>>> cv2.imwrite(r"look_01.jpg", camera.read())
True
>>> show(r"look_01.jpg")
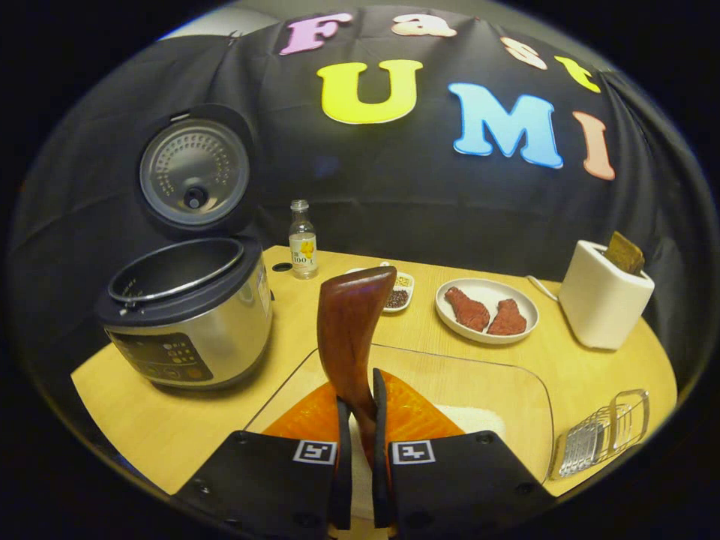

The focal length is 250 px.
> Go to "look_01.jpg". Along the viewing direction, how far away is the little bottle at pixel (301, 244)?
The little bottle at pixel (301, 244) sits 543 millimeters from the camera.
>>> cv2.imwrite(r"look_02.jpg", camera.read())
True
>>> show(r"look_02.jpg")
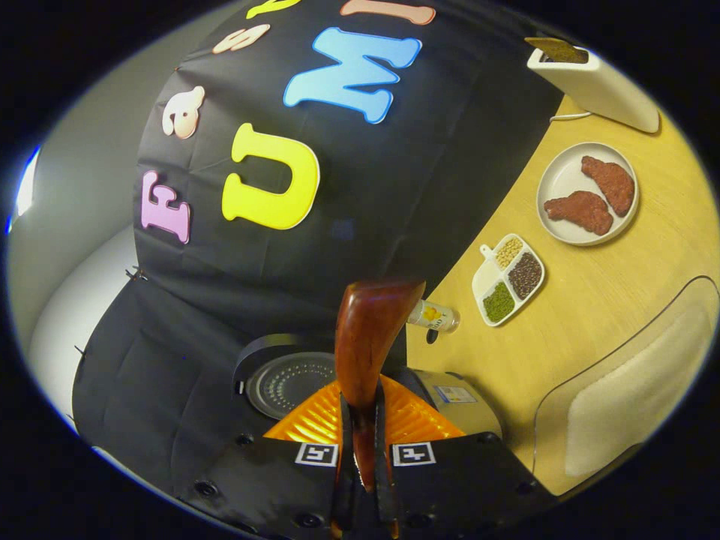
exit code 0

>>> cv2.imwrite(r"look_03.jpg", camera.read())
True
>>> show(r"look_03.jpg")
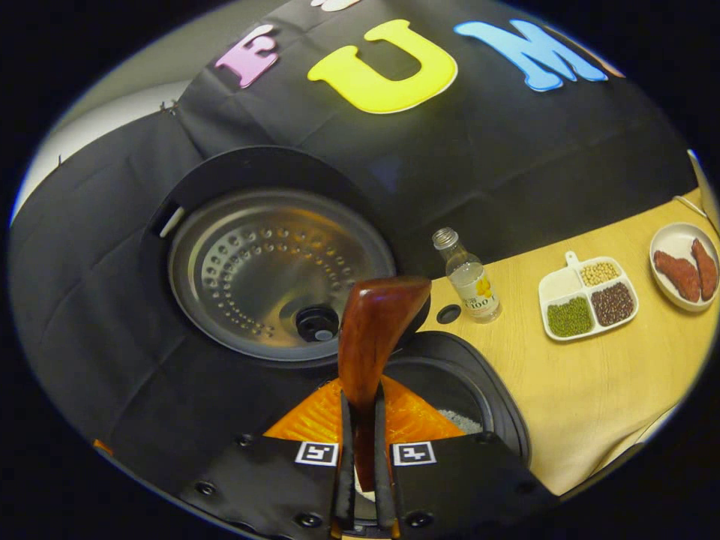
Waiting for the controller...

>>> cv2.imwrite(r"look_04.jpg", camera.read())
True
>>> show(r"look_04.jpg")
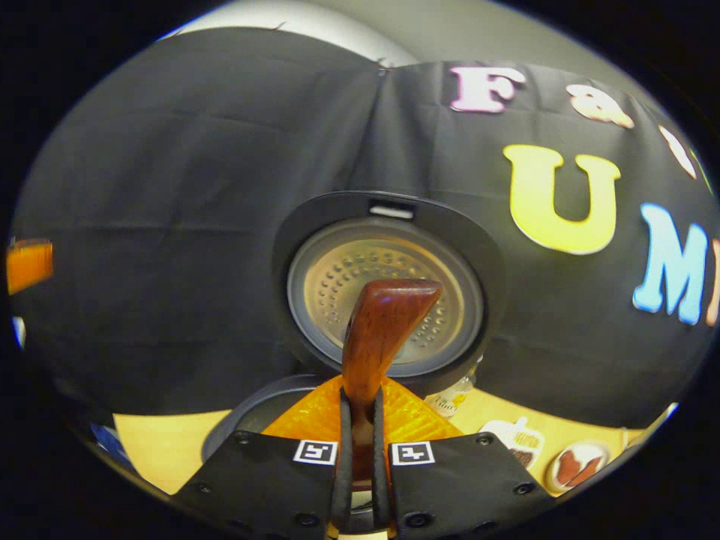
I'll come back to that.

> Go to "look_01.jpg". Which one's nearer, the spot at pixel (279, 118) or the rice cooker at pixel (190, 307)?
In the depth comparison of the spot at pixel (279, 118) and the rice cooker at pixel (190, 307), the closer one is the rice cooker at pixel (190, 307).
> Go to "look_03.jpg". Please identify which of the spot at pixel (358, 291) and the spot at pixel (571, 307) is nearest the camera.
For the spot at pixel (358, 291) versus the spot at pixel (571, 307), closer to the camera is the spot at pixel (358, 291).
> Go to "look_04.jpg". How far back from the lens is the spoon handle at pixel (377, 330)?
From the look of it, the spoon handle at pixel (377, 330) is 90 millimeters from the camera.
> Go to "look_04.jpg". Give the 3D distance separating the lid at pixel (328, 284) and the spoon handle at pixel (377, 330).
The 3D distance between the lid at pixel (328, 284) and the spoon handle at pixel (377, 330) comes to 116 millimeters.
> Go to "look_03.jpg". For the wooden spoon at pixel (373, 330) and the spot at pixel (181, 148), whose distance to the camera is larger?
Of the wooden spoon at pixel (373, 330) and the spot at pixel (181, 148), the more distant from the viewpoint is the spot at pixel (181, 148).
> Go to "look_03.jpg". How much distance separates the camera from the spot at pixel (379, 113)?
The depth at the spot at pixel (379, 113) is 461 millimeters.
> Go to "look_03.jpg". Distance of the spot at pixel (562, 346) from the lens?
From where the picture was taken, the spot at pixel (562, 346) is about 245 millimeters away.
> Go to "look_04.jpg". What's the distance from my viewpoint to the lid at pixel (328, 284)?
The range from the camera to the lid at pixel (328, 284) is 201 millimeters.
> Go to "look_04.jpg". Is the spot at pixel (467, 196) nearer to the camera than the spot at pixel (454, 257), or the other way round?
Depth-wise, of the spot at pixel (454, 257) and the spot at pixel (467, 196), the nearer is the spot at pixel (454, 257).
